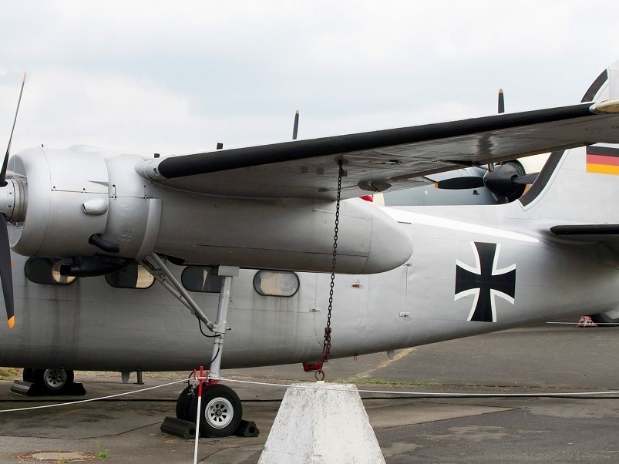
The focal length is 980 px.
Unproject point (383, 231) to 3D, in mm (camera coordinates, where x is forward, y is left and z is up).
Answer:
(12571, -926, 5)

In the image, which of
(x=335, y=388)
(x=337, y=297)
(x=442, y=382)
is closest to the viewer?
(x=335, y=388)

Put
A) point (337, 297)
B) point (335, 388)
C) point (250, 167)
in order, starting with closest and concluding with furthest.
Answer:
point (335, 388)
point (250, 167)
point (337, 297)

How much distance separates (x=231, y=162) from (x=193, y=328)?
3513 millimetres

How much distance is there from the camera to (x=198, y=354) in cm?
1350

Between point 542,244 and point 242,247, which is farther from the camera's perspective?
point 542,244

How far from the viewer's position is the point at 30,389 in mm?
15362

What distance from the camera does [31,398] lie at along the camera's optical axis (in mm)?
15113

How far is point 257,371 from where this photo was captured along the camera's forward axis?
846 inches

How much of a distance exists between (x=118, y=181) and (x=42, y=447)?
3130mm

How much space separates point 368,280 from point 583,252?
162 inches

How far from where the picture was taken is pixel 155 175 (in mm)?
11087

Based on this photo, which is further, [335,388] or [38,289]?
[38,289]

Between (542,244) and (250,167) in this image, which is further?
(542,244)

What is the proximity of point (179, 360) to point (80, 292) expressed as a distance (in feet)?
5.69

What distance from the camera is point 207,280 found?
13316 millimetres

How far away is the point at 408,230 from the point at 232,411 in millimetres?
4246

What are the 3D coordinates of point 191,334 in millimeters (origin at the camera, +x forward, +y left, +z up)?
(13292, 1617, -1398)

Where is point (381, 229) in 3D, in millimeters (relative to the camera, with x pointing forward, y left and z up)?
(12553, -906, 35)

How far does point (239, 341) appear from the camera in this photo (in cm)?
1350

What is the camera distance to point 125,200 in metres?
11.1

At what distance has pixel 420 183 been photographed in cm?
1255

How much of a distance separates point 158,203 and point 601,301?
8662 millimetres
